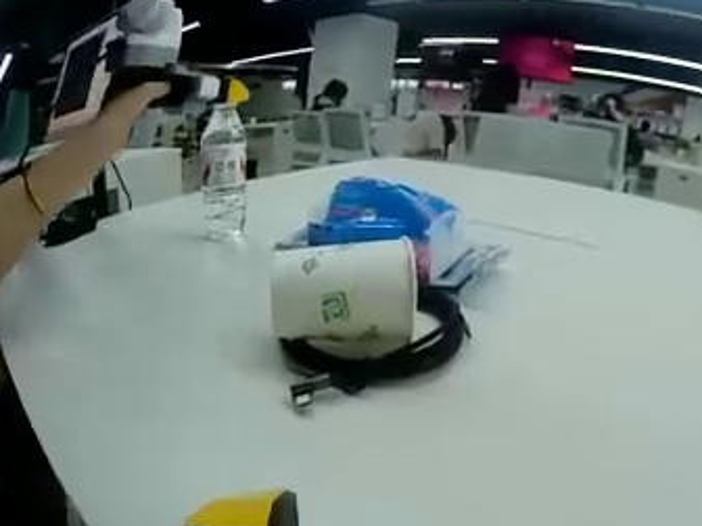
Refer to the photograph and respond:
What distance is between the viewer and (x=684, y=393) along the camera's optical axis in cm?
21.7

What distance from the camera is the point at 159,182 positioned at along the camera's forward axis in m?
2.037

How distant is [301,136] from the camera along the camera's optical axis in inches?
127.03

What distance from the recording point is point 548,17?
14.018 ft

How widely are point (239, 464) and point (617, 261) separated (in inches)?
18.85

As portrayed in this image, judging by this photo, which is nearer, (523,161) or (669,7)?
(523,161)

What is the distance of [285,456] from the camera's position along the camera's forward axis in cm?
20.5

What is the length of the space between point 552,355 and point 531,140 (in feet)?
4.877

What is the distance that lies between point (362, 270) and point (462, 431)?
10.9 cm

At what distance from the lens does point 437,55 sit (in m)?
4.922

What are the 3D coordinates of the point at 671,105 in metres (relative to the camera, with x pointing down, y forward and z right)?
(-2.008, 3.905, 3.576)

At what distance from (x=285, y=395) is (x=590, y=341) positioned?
227 millimetres

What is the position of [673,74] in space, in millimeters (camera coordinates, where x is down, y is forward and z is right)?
(-2381, 3759, 3529)

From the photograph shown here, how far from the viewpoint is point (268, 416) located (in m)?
0.235

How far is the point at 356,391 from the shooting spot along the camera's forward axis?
0.252 metres

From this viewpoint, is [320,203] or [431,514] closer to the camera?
[431,514]

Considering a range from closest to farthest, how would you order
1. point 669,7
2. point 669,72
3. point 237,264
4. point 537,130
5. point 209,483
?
point 209,483 < point 237,264 < point 537,130 < point 669,7 < point 669,72

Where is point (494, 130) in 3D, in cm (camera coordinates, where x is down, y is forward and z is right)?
(-54.2, 163.7, 54.6)

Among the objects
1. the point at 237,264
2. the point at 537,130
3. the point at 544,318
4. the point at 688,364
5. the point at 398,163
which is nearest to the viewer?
the point at 688,364

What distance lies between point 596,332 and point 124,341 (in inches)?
15.00

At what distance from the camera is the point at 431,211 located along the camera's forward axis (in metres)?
0.395

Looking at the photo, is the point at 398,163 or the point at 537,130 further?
the point at 537,130

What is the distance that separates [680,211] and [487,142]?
3.102ft
